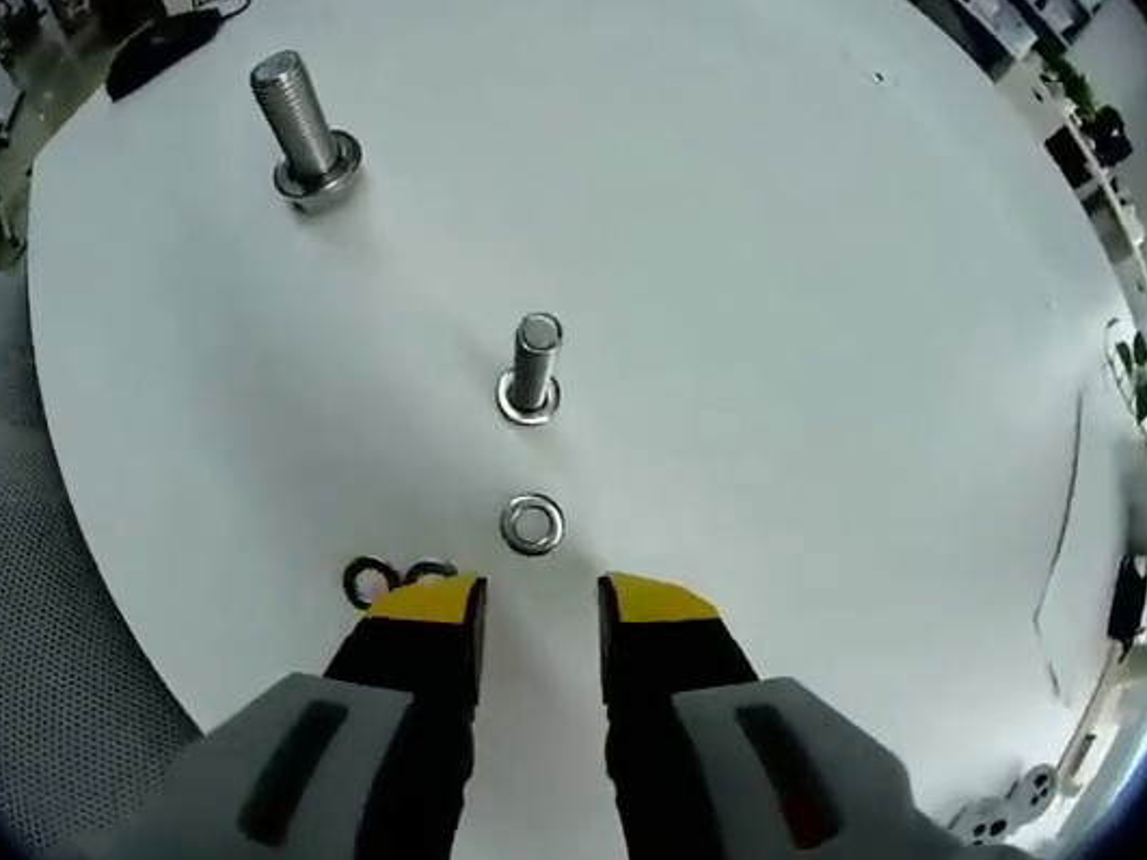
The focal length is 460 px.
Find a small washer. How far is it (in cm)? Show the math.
Location: (532, 519)
Edges: (502, 525), (564, 525)
Size in pixels = 564 − 502 = 62 px
Physical size ≈ 1.9 cm
Depth = focal length × physical size / size in pixels = 460 × 1.9 / 62 = 14.1 cm
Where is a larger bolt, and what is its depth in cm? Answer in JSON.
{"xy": [322, 158], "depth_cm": 14.4}
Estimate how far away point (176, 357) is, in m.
0.145
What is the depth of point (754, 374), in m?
0.151
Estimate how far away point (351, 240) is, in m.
0.160
